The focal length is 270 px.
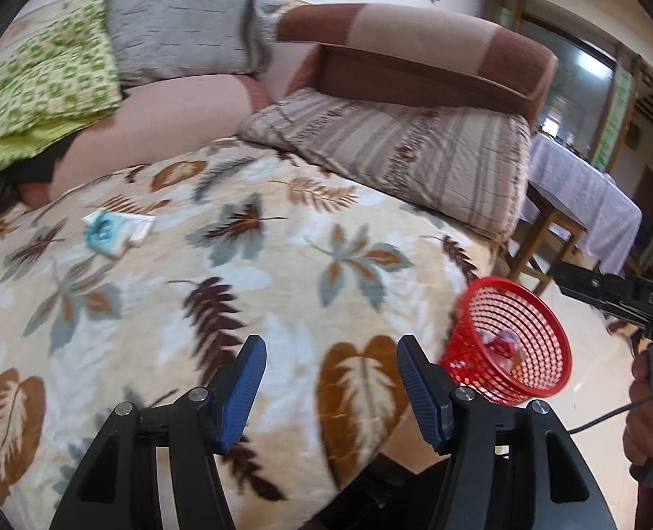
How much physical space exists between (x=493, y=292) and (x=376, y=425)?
293mm

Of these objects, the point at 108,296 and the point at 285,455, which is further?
the point at 108,296

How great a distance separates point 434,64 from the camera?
51.5cm

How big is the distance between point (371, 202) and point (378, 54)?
51.3cm

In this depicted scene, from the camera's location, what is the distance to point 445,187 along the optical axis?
48.1 centimetres

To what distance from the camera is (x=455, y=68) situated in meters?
0.48

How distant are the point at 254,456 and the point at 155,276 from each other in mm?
225

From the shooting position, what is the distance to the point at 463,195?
463 mm

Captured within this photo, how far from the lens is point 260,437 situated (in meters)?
0.17

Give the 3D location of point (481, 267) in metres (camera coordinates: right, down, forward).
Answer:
(0.274, 0.003, 0.425)

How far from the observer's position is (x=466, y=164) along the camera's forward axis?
47.4cm

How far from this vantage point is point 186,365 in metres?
0.20

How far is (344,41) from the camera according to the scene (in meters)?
0.64

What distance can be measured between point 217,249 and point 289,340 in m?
0.17

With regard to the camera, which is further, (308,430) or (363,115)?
(363,115)

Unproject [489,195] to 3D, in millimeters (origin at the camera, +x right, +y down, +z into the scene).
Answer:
(312, -134, 440)

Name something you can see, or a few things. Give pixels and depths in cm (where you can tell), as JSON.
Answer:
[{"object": "leaf-patterned blanket", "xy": [263, 277], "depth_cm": 30.4}, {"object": "red mesh basket", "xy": [517, 336]}, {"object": "lilac cloth", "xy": [585, 189]}, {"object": "striped cushion", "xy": [413, 154], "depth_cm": 53.9}, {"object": "grey cushion", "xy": [180, 35]}, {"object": "green patterned quilt", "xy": [48, 88]}]

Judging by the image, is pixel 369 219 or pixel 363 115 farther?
pixel 363 115
